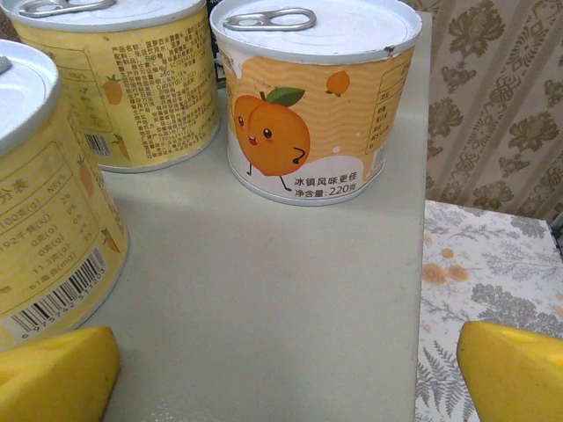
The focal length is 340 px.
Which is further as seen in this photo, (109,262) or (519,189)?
(519,189)

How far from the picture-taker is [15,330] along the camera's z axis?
0.289 feet

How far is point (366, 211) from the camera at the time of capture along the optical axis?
0.140 meters

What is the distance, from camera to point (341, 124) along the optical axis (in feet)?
0.379

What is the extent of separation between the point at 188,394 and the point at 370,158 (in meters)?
0.102

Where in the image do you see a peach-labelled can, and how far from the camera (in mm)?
(312, 97), 107 mm

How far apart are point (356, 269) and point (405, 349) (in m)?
0.030

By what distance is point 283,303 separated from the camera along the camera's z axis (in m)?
0.111

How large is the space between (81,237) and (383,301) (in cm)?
9.3

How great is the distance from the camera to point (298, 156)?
4.89 inches

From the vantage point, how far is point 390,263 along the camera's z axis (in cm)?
12.3

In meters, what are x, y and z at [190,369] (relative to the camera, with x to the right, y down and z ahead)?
(-0.026, 0.045, 0.096)

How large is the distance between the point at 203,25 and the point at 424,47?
193 millimetres

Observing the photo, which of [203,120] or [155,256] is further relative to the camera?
[203,120]

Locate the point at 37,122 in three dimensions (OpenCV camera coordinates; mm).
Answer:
(-54, -19, 75)

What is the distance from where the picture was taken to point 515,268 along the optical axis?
21.49 inches

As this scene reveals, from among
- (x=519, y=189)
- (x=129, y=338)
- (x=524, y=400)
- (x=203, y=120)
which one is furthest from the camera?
(x=519, y=189)

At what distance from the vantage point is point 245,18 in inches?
4.88
